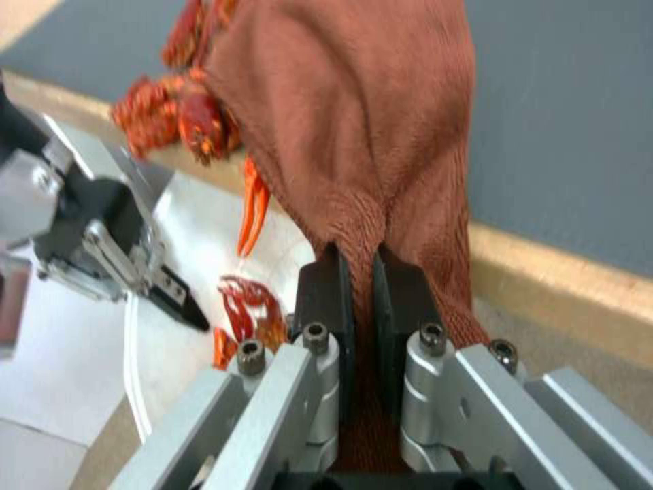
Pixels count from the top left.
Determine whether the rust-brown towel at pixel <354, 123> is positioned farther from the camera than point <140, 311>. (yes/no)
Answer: No.
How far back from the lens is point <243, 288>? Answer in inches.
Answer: 11.9 inches.
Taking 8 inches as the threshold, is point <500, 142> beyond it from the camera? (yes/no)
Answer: No.
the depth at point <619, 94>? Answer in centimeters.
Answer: 12.8 centimeters.
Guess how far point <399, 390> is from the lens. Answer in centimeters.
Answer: 9.3 centimeters.
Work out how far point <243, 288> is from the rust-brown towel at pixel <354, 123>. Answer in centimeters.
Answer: 19.8 centimeters.
